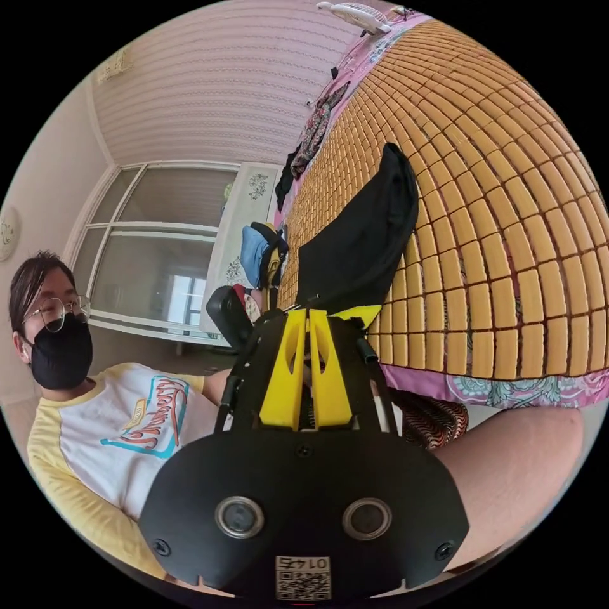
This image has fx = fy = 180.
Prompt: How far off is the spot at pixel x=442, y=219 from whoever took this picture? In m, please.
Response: ~0.130 m.

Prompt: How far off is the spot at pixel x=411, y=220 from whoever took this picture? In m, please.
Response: ~0.164 m.

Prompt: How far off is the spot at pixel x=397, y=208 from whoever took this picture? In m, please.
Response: ~0.186 m.

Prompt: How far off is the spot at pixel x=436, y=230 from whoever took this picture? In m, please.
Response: ~0.138 m.

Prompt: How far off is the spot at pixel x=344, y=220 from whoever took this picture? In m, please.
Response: ~0.318 m.

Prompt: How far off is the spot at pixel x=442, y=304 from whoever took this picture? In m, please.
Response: ~0.133 m.

